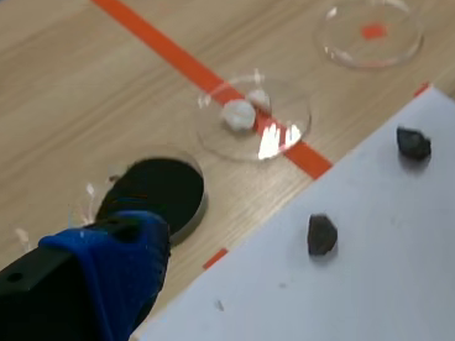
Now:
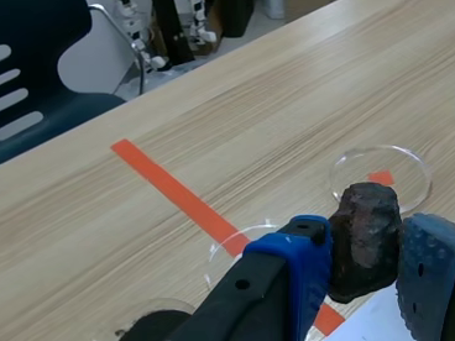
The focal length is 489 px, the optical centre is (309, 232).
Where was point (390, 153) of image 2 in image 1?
[382, 6]
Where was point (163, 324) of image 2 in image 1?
[156, 169]
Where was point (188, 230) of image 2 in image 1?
[176, 81]
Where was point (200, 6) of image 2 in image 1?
out of view
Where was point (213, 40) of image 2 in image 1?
out of view
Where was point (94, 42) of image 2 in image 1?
out of view
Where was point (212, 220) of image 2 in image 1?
[199, 72]
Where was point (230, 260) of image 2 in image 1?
[219, 109]
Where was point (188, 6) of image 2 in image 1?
out of view
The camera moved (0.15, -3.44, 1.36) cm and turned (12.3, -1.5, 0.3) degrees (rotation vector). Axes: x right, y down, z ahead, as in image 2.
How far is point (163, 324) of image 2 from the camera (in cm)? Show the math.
In image 1: (156, 169)
Lens distortion: small
Without the rotation = (156, 169) rotated by (-12.3, 1.5, -0.3) degrees = (171, 275)
Disparity in y = 275 - 324 = -49 px
Pixels from centre = 275 - 232 = 43 px
Depth = (focal length * move down - pixels from centre * move ahead) / disparity = (489 * (-3.44) - 43 * 1.36) / (-49) = (-1682.16 - 58.48) / (-49) = -1740.64 / (-49) = 35.5 cm
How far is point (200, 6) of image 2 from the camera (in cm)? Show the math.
In image 1: out of view, so can't triangulate
Depth: about 183.1 cm
